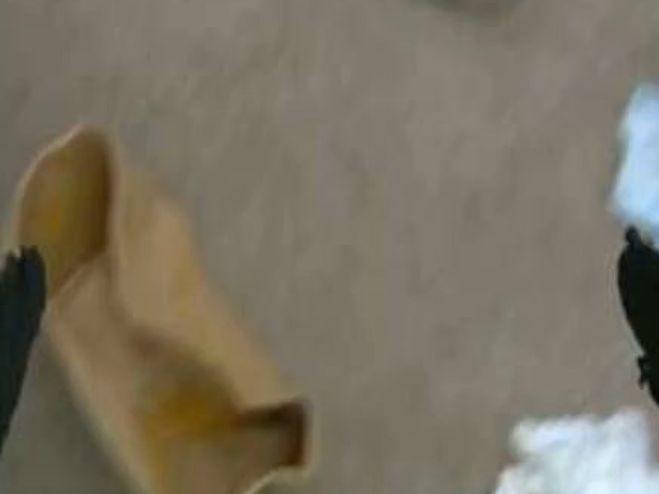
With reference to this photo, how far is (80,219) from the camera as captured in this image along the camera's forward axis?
14.28 inches

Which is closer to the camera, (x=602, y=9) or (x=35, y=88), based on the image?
(x=35, y=88)

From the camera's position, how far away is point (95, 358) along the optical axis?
1.113 ft

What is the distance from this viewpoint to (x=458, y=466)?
0.416 meters

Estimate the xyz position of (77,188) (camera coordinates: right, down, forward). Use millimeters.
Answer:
(-126, -22, 358)

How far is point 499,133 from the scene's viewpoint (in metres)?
0.515

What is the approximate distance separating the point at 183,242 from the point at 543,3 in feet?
1.104

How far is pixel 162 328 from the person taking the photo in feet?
1.170

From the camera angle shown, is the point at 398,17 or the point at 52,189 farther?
the point at 398,17

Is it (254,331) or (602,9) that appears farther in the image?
(602,9)

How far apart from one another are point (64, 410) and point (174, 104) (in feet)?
0.536

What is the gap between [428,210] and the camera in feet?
1.568

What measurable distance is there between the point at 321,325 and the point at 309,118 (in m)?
0.111

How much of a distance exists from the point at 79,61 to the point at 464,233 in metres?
0.259

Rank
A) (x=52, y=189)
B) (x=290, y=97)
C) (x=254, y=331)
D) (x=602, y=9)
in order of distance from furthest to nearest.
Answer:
(x=602, y=9)
(x=290, y=97)
(x=254, y=331)
(x=52, y=189)

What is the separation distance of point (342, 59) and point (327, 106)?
0.111ft

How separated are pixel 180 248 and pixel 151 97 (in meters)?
0.113

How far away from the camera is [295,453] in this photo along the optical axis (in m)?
0.347

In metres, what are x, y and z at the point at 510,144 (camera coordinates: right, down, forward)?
(0.123, -0.053, 0.514)

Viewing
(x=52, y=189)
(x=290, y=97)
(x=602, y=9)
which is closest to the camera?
(x=52, y=189)

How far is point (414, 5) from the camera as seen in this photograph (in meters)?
0.541

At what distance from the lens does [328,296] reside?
17.18 inches

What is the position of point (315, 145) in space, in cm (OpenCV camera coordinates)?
(-1.0, -4.9, 47.5)
